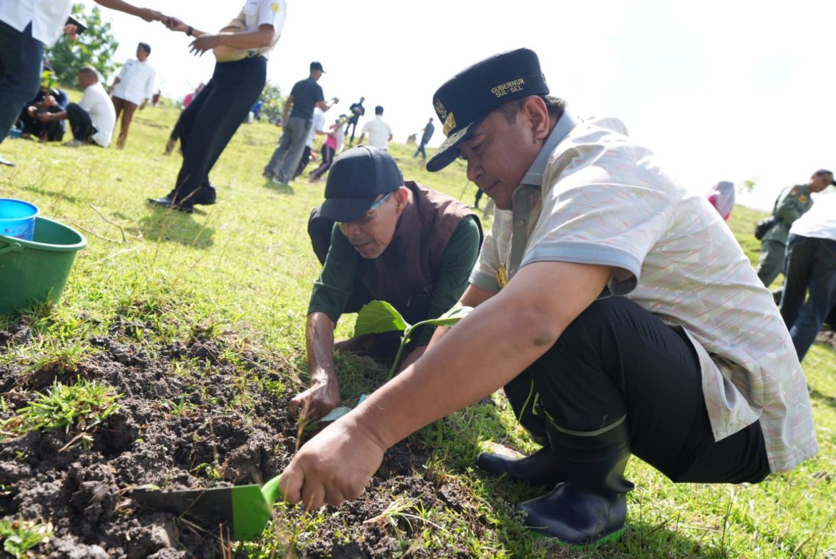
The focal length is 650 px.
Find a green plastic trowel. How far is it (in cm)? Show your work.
Location: (218, 507)
Endpoints: (131, 497), (270, 509)
Size in the image = √((270 − 131)² + (509 − 497)²) = 140 px
Actual size ≈ 23.8 cm
Distance = focal length × actual size ÷ size in the image = 650 × 23.8 ÷ 140 = 110.5 cm
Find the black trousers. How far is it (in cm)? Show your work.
Location: (638, 392)
Endpoints: (550, 349), (768, 467)
Size in the image = √((768 − 550)² + (467 − 349)²) = 248 px
Actual size ≈ 48.6 cm
Distance = focal length × actual size ÷ size in the image = 650 × 48.6 ÷ 248 = 127.4 cm
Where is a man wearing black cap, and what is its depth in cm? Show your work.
Location: (586, 320)
Endpoints: (445, 86), (679, 480)
Size in the image = √((679 − 445)² + (480 − 86)²) = 458 px
Actual size ≈ 88.6 cm
Distance = focal length × actual size ÷ size in the image = 650 × 88.6 ÷ 458 = 125.7 cm
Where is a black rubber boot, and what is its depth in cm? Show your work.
Location: (585, 489)
Endpoints: (561, 540), (622, 422)
Size in the image = √((622 − 561)² + (540 − 422)²) = 133 px
Actual size ≈ 28.0 cm
Distance = focal length × actual size ÷ size in the image = 650 × 28.0 ÷ 133 = 136.8 cm
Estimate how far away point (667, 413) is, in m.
1.273
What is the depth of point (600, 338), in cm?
123.0
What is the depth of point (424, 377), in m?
0.978
